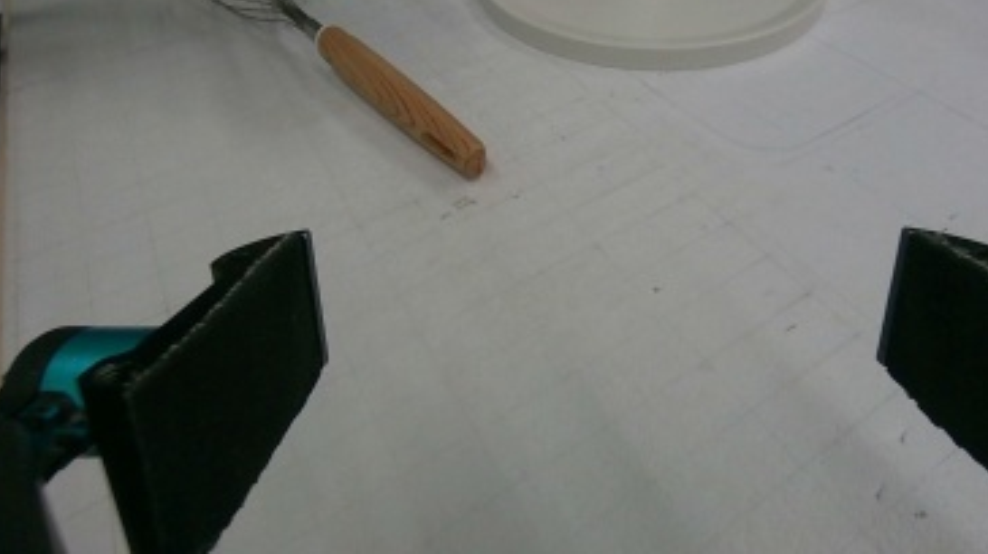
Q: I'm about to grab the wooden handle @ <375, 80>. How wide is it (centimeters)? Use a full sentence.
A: To fit around the wooden handle @ <375, 80>, the fingers should spread 1.9 centimeters.
